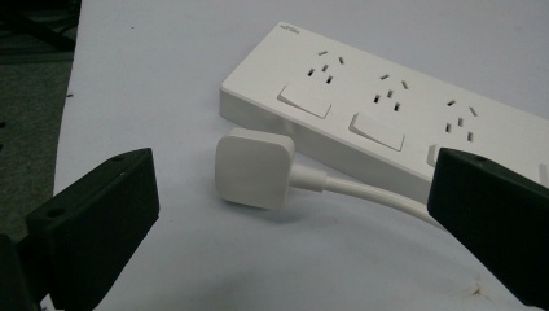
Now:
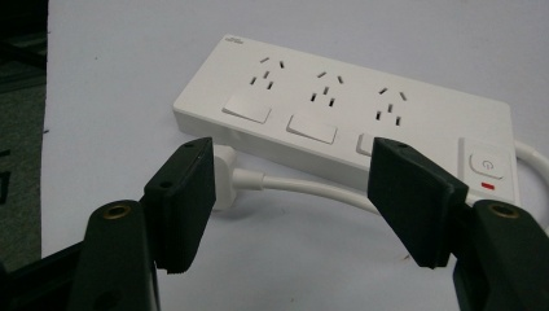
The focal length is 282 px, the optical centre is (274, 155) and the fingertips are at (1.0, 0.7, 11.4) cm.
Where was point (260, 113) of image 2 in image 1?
[320, 107]
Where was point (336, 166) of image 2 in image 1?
[401, 176]
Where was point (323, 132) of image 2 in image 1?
[389, 137]
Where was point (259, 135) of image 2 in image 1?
[318, 130]
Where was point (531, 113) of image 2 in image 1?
out of view
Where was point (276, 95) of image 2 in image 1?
[336, 90]
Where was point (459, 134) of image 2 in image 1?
[538, 159]
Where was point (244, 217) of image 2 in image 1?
[290, 220]
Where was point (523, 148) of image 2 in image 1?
out of view
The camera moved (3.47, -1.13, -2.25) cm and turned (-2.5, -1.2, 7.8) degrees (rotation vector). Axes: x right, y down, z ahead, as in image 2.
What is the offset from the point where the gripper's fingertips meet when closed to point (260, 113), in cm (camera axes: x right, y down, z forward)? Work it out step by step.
In image 1: (320, 107)
Lens distortion: small
Corrected for the turn = (320, 107) rotated by (2.5, 1.2, -7.8) degrees = (319, 88)
Shift in x = 319 - 260 = 59 px
Pixels from centre = 319 - 274 = 45 px
Depth = (focal length × move right - pixels from centre × move ahead) / shift = (282 × 3.47 - 45 × (-2.25)) / 59 = (978.54 - (-101.25)) / 59 = 1079.79 / 59 = 18.3 cm
Right of the camera = (x - centre x) × depth / focal length = (260 - 274) × 18.3 / 282 = -0.9 cm
Down from the camera = (y - centre y) × depth / focal length = (113 - 155) × 18.3 / 282 = -2.7 cm
From the fingertips = (right, down, depth) - fingertips = (-0.9, -2.7, 18.3) - (1.0, 0.7, 11.4) = (-1.9, -3.4, 6.9) cm
Between the fingers? no
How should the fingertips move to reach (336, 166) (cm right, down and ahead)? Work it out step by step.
In image 1: (401, 176)
Lens distortion: small
Corrected for the turn = (401, 176) rotated by (2.5, 1.2, -7.8) degrees = (409, 146)
Shift in x = 409 - 336 = 73 px
Pixels from centre = 409 - 274 = 135 px
Depth = (focal length × move right - pixels from centre × move ahead) / shift = (282 × 3.47 - 135 × (-2.25)) / 73 = (978.54 - (-303.75)) / 73 = 1282.29 / 73 = 17.6 cm
Right of the camera = (x - centre x) × depth / focal length = (336 - 274) × 17.6 / 282 = 3.9 cm
Down from the camera = (y - centre y) × depth / focal length = (166 - 155) × 17.6 / 282 = 0.7 cm
From the fingertips = (right, down, depth) - fingertips = (3.9, 0.7, 17.6) - (1.0, 0.7, 11.4) = (2.9, 0.0, 6.2) cm
Between the fingers? no
